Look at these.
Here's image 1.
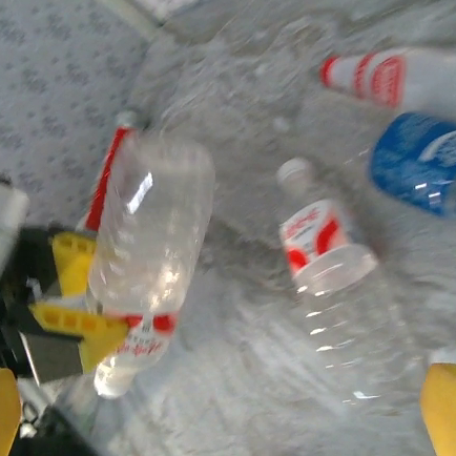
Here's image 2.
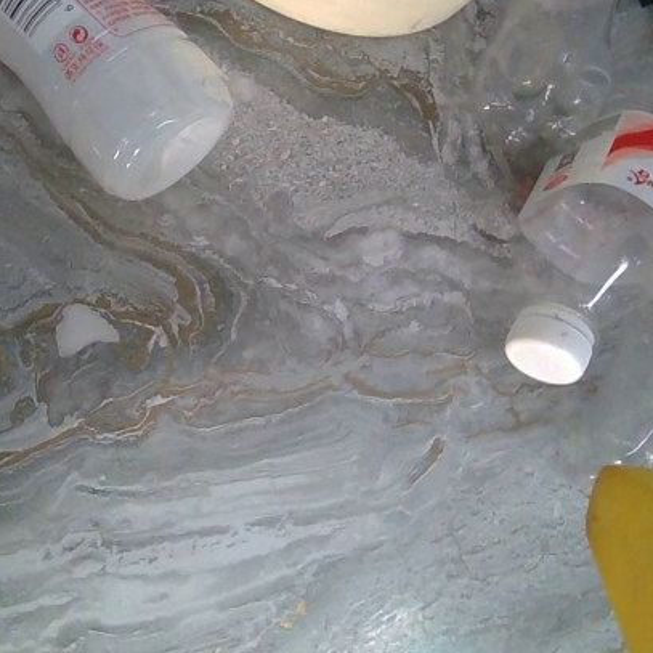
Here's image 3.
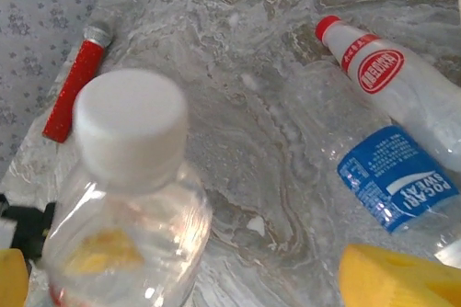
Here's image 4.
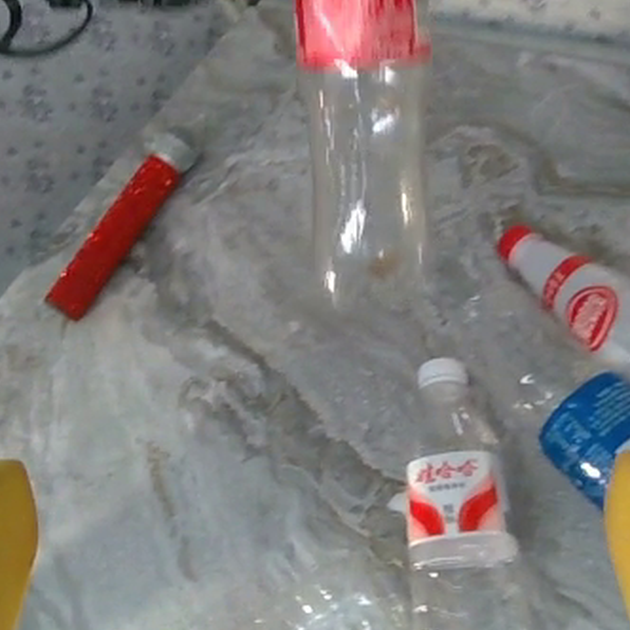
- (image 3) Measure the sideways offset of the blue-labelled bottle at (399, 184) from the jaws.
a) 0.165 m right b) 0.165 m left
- a
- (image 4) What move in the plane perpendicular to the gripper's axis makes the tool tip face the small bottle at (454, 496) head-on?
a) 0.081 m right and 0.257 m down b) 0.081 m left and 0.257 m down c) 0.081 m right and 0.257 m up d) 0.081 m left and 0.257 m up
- a
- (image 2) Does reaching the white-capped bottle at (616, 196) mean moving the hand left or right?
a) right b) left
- a
